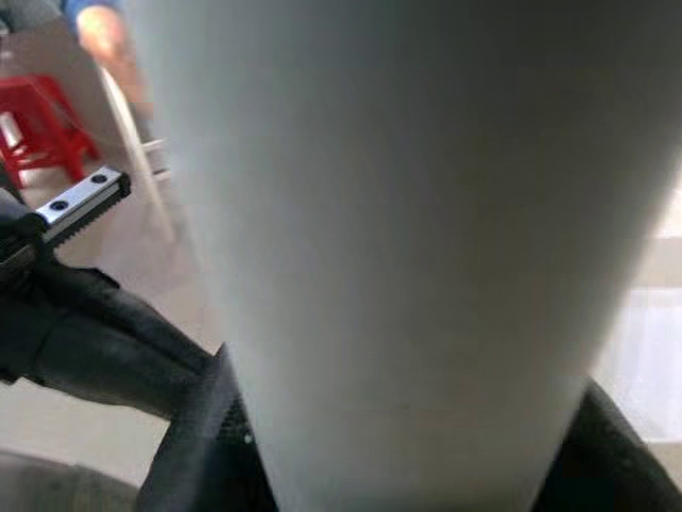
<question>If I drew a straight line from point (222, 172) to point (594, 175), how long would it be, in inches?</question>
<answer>Best guess: 1.4 inches.</answer>
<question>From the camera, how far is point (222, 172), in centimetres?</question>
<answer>It's 4.5 centimetres away.</answer>
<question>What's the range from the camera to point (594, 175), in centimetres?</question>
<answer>Point (594, 175) sits about 4.2 centimetres away.</answer>
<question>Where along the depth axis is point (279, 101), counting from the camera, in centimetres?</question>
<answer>Maybe 4.0 centimetres.</answer>
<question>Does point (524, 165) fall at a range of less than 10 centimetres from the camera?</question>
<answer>yes</answer>
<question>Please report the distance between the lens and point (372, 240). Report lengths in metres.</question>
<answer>Its depth is about 0.044 metres.</answer>
